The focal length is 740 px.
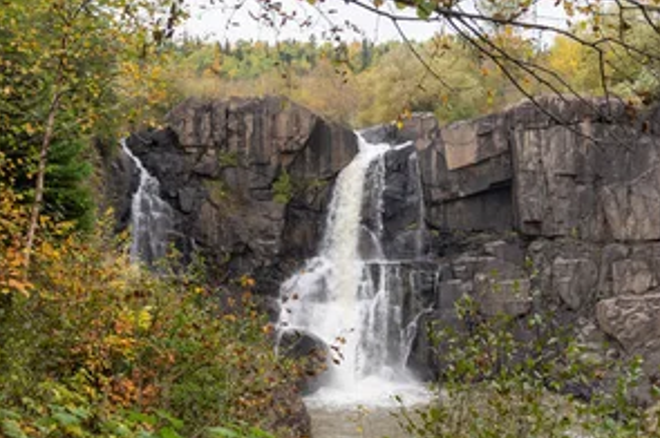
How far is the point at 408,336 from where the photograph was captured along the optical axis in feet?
87.0

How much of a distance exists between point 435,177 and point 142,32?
67.3 ft

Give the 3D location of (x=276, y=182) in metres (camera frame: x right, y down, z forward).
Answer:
(-2.14, -1.46, 29.46)

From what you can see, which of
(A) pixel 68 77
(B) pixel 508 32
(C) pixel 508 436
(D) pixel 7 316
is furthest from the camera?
(A) pixel 68 77

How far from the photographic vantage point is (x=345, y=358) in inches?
983

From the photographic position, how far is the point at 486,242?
92.9 feet

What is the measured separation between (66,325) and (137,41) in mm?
4415

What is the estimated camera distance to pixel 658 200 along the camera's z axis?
24988 mm

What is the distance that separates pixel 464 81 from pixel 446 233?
833 cm

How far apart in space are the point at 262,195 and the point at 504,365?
22.9 metres

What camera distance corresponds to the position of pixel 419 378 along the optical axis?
25725 mm

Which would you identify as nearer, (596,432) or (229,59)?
(229,59)

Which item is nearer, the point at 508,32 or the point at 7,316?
the point at 508,32

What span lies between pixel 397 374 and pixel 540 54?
22.9m

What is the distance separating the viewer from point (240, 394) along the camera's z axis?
8602mm

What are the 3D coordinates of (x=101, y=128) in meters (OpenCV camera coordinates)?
(-7.22, -2.86, 23.36)

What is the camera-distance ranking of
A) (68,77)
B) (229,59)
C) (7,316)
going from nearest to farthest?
(229,59) → (7,316) → (68,77)

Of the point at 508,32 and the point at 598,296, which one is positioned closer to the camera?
the point at 508,32

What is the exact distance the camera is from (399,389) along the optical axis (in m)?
24.6

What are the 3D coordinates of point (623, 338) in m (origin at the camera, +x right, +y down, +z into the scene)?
(9.73, 3.98, 24.81)

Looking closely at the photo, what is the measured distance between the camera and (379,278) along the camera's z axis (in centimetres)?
2750

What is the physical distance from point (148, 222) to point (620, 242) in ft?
56.7

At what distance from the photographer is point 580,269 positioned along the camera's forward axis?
1032 inches
